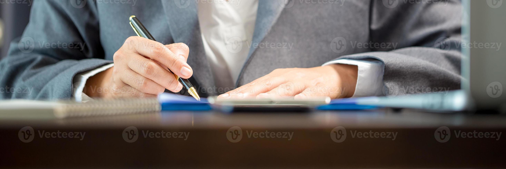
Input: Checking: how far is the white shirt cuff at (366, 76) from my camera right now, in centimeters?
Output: approx. 43.7 cm
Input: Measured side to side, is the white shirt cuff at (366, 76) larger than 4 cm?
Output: yep
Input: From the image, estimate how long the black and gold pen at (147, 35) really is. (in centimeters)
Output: approx. 13.3 cm
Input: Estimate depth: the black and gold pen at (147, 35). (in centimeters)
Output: approx. 39.9 cm
